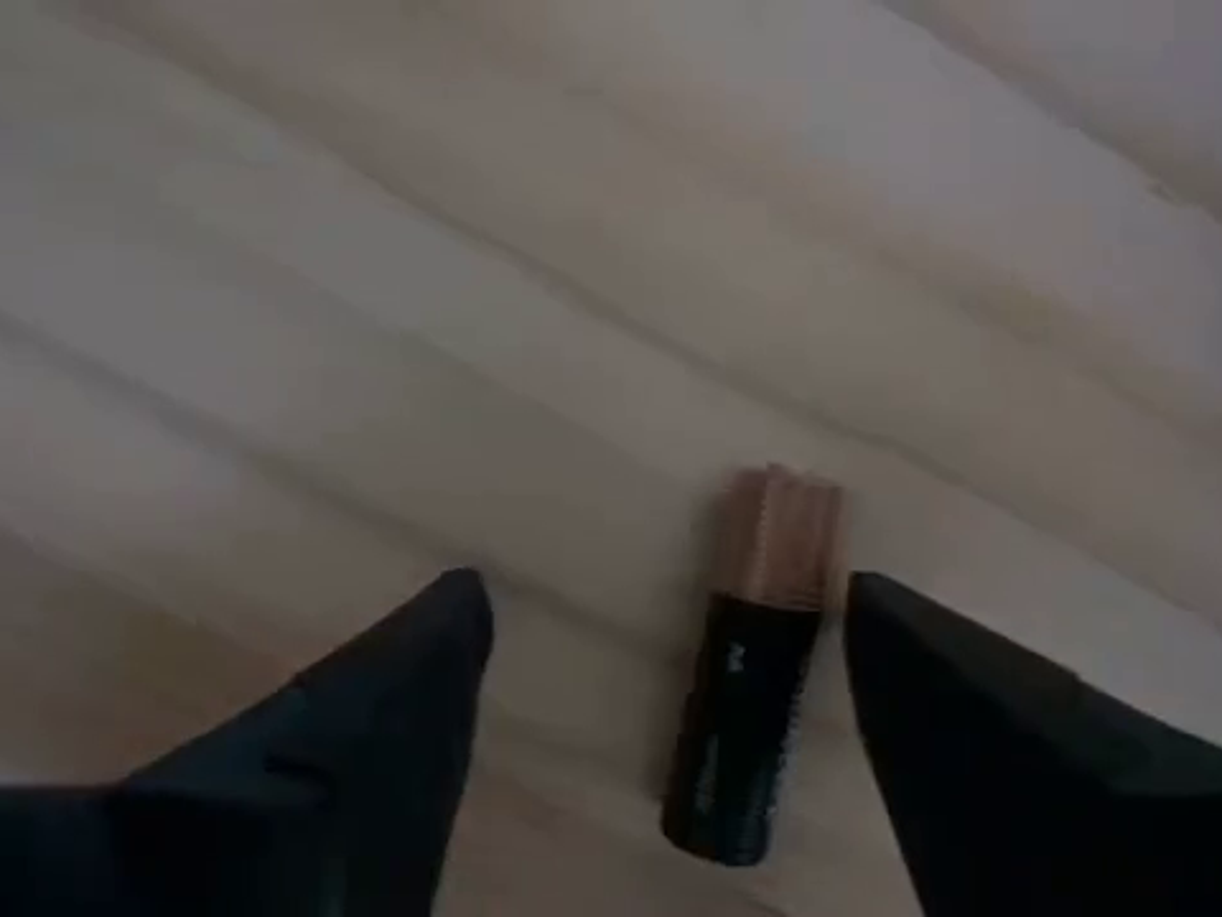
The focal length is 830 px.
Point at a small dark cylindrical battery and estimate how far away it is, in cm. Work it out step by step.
Position in the image: (757, 638)
Endpoints: (707, 856), (767, 606)
Apparent size = sqrt((767 - 707)^2 + (856 - 606)^2) = 257 px
Physical size: about 3.0 cm
Distance = focal length * physical size / apparent size = 830 * 3.0 / 257 = 9.7 cm
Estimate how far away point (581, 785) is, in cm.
10.2
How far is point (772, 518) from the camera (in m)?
0.097
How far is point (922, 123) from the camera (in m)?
0.101
